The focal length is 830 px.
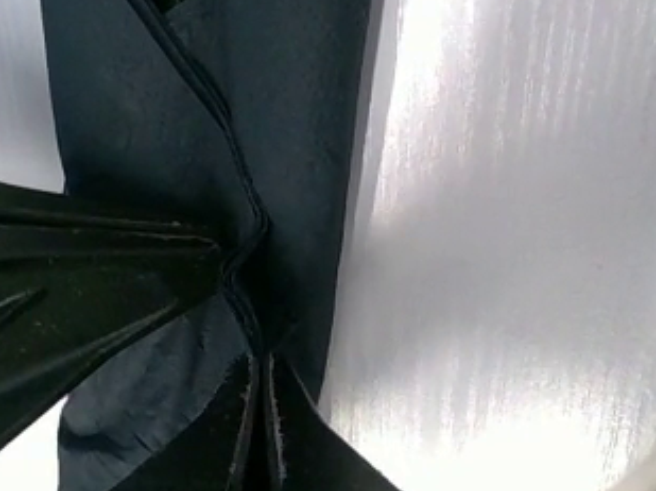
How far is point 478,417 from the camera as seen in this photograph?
0.165m

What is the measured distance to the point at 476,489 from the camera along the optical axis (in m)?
0.174

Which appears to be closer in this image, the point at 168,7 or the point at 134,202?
the point at 168,7

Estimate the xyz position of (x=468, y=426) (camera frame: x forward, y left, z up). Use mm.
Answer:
(167, -28, -36)

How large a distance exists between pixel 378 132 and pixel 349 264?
0.029 m

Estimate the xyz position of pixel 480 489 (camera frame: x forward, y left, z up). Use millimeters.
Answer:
(174, -32, -51)

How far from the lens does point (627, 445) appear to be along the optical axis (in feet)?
0.504

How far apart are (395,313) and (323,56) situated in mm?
52

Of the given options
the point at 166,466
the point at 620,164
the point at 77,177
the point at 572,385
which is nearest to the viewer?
the point at 166,466

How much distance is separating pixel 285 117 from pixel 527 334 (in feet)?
0.192

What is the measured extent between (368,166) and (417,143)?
0.011 meters

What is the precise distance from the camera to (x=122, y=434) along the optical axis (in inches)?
7.52

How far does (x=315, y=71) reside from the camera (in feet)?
0.471

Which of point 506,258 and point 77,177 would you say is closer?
point 506,258

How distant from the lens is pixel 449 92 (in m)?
0.138

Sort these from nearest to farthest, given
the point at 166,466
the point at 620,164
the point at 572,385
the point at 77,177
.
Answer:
the point at 166,466 → the point at 620,164 → the point at 572,385 → the point at 77,177

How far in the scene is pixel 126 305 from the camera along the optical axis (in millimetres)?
155

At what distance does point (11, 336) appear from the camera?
0.148 meters

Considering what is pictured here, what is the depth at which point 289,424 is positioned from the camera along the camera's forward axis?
109 mm

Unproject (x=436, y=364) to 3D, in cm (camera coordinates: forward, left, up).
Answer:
(16.4, -2.1, -2.3)

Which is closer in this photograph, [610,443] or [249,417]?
[249,417]

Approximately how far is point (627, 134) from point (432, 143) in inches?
1.23

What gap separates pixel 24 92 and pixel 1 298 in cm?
6.0
